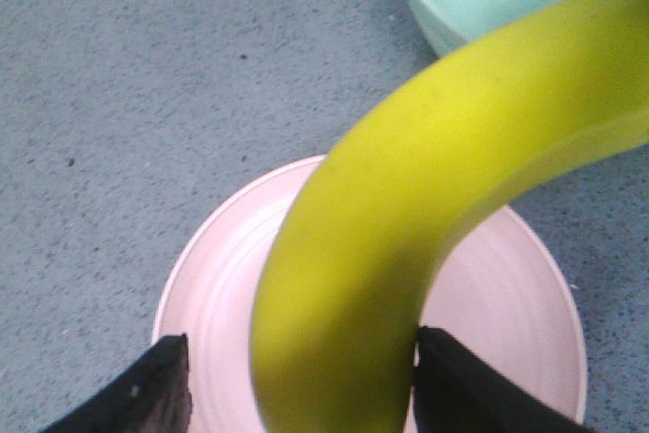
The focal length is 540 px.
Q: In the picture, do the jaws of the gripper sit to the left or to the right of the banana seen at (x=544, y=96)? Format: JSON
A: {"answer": "left"}
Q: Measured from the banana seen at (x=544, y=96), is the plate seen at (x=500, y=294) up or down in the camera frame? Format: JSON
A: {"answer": "down"}
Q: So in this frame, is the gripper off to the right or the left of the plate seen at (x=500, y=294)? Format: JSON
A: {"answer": "left"}
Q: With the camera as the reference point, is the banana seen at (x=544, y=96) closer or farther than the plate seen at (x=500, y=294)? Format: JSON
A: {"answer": "closer"}
